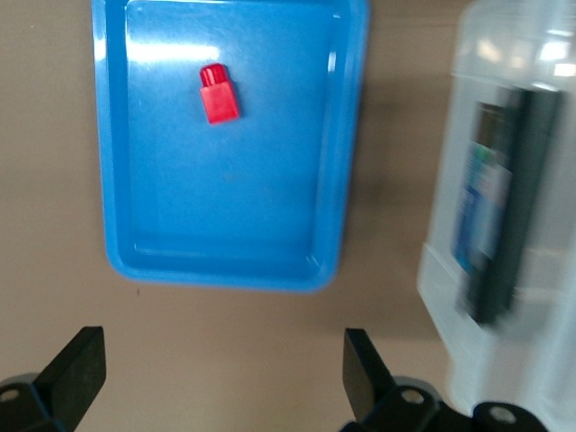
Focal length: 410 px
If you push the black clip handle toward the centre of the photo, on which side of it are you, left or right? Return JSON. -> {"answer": "right"}
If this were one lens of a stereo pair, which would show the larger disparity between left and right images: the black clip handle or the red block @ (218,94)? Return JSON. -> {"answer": "the black clip handle"}
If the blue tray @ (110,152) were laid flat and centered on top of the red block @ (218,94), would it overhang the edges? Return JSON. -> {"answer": "yes"}
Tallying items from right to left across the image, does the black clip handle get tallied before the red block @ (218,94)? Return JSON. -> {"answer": "yes"}
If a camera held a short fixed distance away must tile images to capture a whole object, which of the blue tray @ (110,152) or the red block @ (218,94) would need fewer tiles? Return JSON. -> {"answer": "the red block"}
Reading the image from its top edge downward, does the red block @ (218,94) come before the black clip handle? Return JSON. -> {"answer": "yes"}
